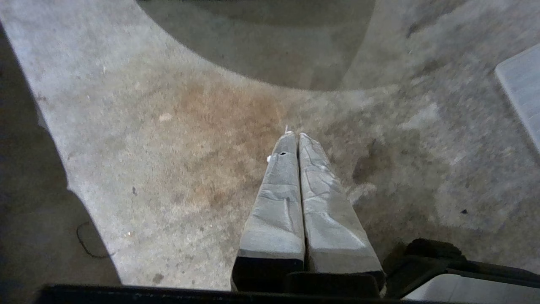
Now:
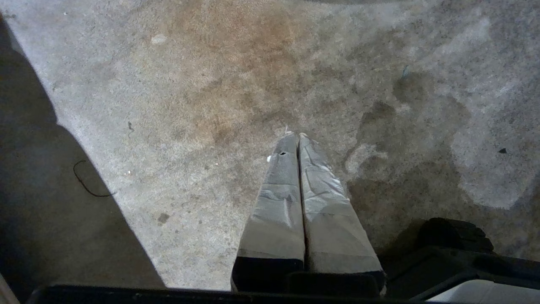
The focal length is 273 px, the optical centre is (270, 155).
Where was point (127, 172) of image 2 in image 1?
[127, 233]
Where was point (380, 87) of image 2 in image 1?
[354, 157]
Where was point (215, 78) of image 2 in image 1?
[212, 149]
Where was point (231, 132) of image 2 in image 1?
[225, 196]
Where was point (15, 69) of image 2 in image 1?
[37, 141]
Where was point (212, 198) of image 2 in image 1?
[205, 258]
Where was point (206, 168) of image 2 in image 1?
[202, 229]
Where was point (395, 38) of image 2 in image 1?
[364, 117]
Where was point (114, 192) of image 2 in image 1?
[112, 253]
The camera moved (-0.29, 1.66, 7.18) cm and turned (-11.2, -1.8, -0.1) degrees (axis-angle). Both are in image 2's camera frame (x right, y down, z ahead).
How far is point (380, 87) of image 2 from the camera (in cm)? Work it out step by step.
Match in image 1: (354, 157)
Lens distortion: small
With the camera's turn undone = (354, 157) rotated by (11.2, 1.8, 0.1) degrees = (365, 103)
Disparity in y = 103 - 87 = 16 px
Pixels from centre = 103 - 155 = -52 px
Depth = (focal length * move down - pixels from centre * move ahead) / disparity = (273 * 1.66 - (-52) * 7.18) / 16 = (453.18 - (-373.36)) / 16 = 826.54 / 16 = 51.7 cm
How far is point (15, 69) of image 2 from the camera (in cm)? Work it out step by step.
Match in image 1: (37, 141)
Lens distortion: small
With the camera's turn undone = (37, 141) rotated by (11.2, 1.8, 0.1) degrees = (45, 87)
Disparity in x = 45 - 15 = 30 px
Pixels from centre = 45 - 270 = -225 px
Depth = (focal length * move right - pixels from centre * move ahead) / disparity = (273 * (-0.29) - (-225) * 7.18) / 30 = (-79.17 - (-1615.5)) / 30 = 1536.33 / 30 = 51.2 cm
